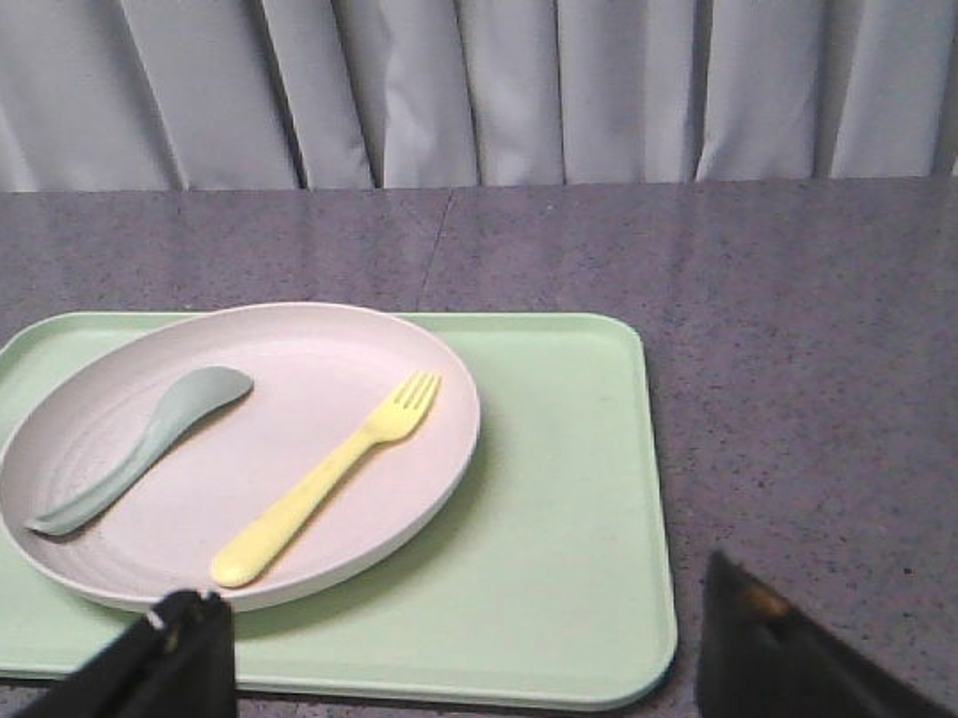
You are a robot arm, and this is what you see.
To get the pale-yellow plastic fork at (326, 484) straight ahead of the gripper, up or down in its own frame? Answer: down
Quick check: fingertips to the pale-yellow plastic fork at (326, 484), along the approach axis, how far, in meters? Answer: 0.270 meters
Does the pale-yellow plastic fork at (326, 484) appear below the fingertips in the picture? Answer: no
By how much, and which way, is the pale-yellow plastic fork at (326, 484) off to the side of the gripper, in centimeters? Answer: left: 5.9 centimeters
